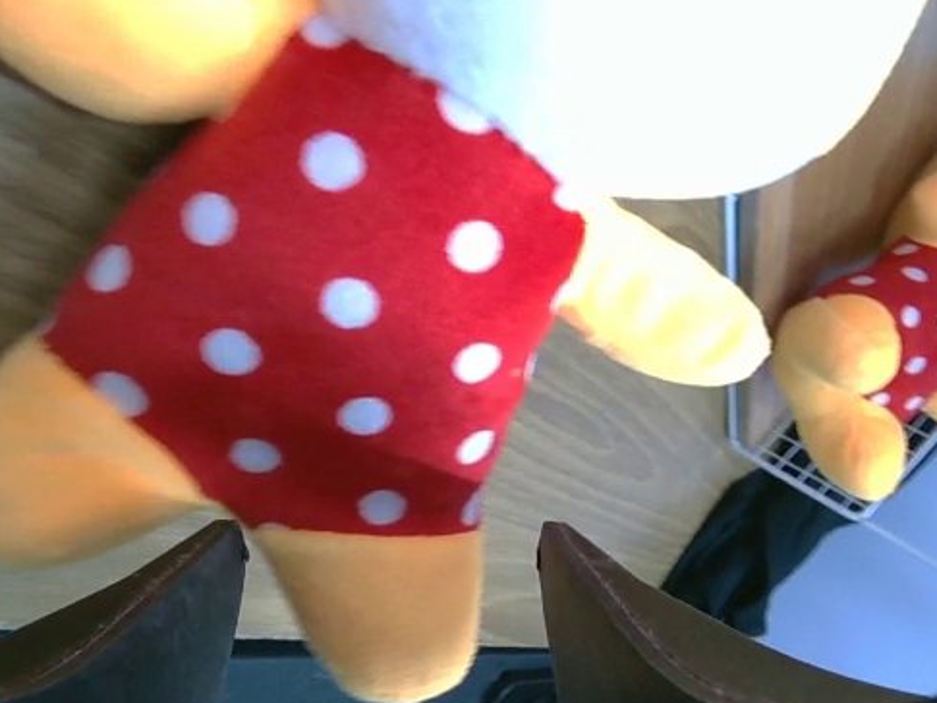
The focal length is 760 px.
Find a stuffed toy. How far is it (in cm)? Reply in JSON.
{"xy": [292, 342], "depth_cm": 11.4}
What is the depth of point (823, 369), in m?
0.304
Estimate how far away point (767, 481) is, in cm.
51.7
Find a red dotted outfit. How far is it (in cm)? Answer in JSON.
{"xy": [313, 308], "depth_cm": 11.1}
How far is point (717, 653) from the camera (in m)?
0.083
